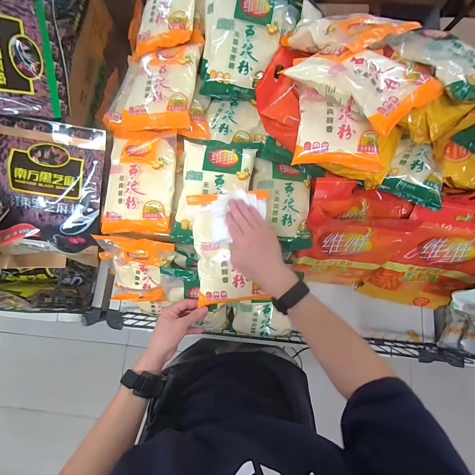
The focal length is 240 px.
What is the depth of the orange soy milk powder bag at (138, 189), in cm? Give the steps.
Endpoints: (139, 132), (139, 233)
Real size: about 22.2 cm
Size in pixels = 233 - 132 = 101 px
Distance from the camera = focal length * real size / size in pixels = 240 * 22.2 / 101 = 52.8 cm
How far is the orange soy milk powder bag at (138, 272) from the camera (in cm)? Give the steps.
Endpoints: (99, 256), (174, 256)
Real size: about 17.6 cm
Size in pixels = 174 - 99 = 75 px
Distance from the camera = focal length * real size / size in pixels = 240 * 17.6 / 75 = 56.3 cm
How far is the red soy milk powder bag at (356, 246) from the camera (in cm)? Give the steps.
Endpoints: (308, 216), (415, 231)
Real size: about 28.3 cm
Size in pixels = sqrt((415 - 308)^2 + (231 - 216)^2) = 108 px
Distance from the camera = focal length * real size / size in pixels = 240 * 28.3 / 108 = 62.9 cm
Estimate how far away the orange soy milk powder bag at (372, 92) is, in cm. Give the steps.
Endpoints: (283, 71), (442, 90)
Real size: about 27.5 cm
Size in pixels = sqrt((442 - 283)^2 + (90 - 71)^2) = 160 px
Distance from the camera = focal length * real size / size in pixels = 240 * 27.5 / 160 = 41.2 cm
